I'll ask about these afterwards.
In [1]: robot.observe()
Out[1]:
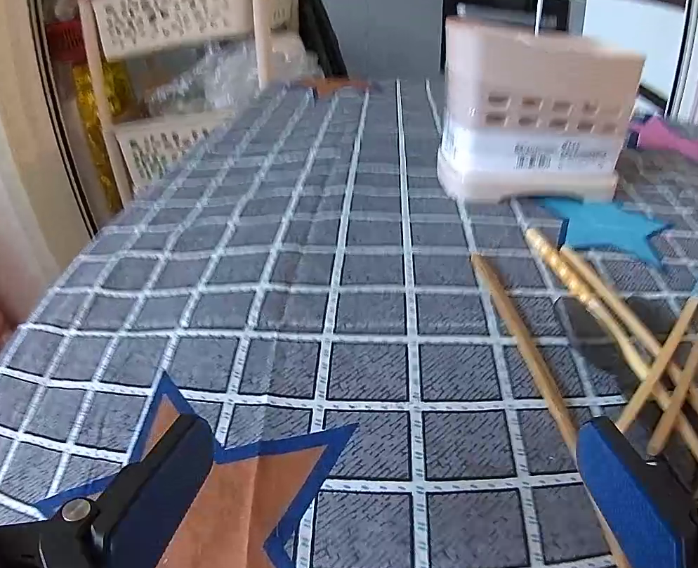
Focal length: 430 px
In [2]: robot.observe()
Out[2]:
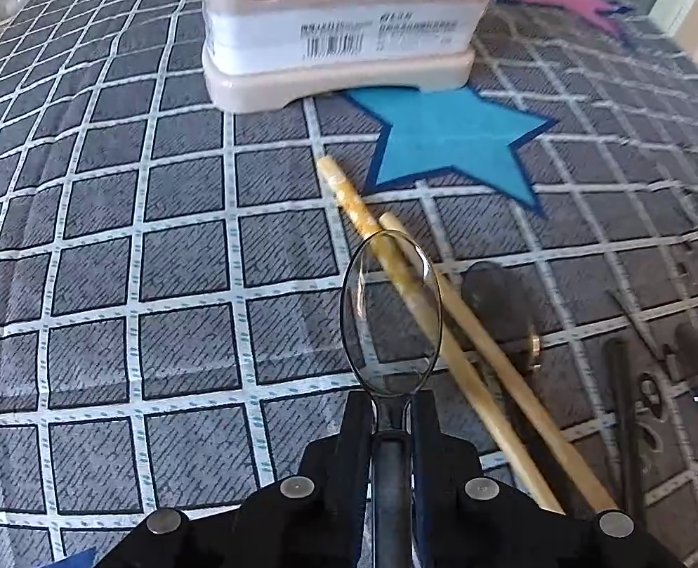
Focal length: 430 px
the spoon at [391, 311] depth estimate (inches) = 6.2
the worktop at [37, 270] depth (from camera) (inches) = 6.3
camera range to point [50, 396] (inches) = 5.3
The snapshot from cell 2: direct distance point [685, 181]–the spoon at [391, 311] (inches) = 9.3
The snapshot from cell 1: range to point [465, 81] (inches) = 10.7
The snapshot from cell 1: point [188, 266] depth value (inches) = 11.0
